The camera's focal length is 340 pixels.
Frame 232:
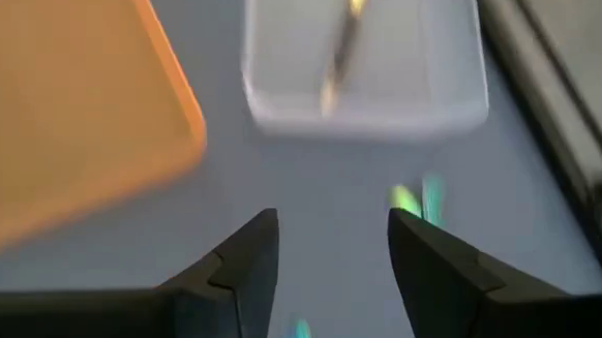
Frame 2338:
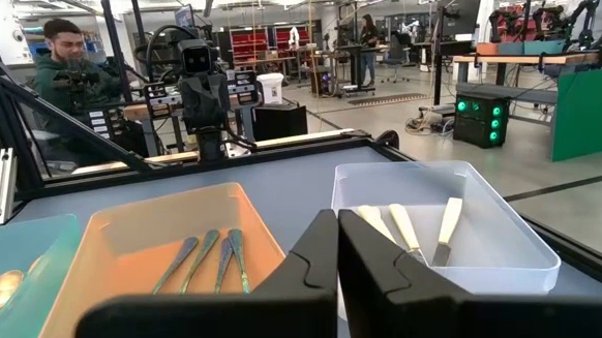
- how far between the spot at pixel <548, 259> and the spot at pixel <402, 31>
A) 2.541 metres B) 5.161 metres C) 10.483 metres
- B
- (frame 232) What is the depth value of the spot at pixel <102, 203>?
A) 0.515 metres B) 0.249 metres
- B
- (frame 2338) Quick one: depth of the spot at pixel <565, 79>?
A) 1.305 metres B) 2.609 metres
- B
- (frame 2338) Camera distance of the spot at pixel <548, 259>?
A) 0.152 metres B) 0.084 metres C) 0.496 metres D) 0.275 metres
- D
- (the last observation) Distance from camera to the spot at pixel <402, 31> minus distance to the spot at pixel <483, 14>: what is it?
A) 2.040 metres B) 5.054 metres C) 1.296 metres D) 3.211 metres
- C
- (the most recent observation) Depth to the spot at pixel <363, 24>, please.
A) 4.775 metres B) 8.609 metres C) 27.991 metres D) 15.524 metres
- A
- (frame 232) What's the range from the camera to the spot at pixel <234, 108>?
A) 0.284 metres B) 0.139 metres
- A
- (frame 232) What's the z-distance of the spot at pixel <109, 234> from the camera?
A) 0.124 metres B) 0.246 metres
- B
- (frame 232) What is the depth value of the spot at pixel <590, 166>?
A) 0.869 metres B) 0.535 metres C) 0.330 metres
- C
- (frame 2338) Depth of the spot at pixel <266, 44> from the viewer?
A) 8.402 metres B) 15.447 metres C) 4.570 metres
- C
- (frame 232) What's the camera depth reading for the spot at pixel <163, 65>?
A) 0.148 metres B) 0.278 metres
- B
